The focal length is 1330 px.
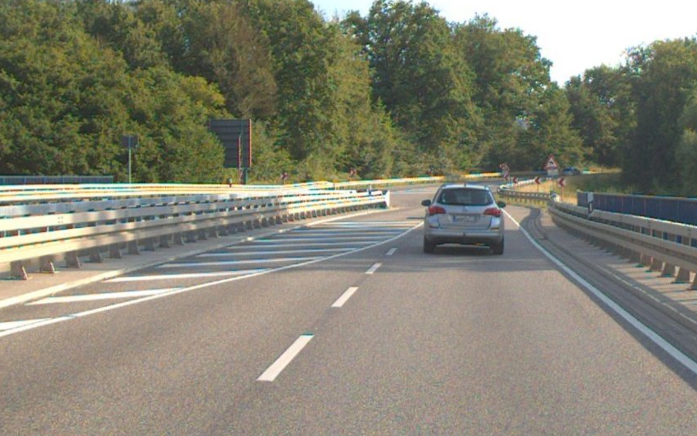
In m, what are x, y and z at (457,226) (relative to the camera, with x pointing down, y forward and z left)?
(0.17, 27.99, -2.29)

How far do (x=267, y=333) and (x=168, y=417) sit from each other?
185 inches

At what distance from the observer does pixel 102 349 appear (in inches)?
482

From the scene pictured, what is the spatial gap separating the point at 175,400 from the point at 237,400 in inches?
16.7

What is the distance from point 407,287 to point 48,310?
5.75m

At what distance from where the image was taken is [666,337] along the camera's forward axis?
13276 millimetres

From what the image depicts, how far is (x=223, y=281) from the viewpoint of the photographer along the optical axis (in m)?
20.3

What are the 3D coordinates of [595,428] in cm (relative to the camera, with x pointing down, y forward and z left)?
(125, 821, -153)

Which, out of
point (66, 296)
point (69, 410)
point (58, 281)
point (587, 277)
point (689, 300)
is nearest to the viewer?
point (69, 410)

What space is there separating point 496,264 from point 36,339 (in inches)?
563

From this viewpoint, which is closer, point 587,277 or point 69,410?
point 69,410

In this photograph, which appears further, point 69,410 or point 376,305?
point 376,305

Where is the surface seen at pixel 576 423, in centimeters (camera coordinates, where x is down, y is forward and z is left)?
(126, 851, -146)

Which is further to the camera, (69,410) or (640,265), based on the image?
(640,265)

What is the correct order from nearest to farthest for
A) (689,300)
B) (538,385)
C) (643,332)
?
(538,385) → (643,332) → (689,300)

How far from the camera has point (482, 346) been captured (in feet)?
41.3

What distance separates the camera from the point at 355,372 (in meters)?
10.8

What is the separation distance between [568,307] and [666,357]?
16.3 feet

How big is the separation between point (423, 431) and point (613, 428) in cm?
121

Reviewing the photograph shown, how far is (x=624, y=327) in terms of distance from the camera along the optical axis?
14.4m

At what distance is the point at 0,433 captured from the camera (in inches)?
325

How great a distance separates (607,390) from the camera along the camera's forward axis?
9.87m

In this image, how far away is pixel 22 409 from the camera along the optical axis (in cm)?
909
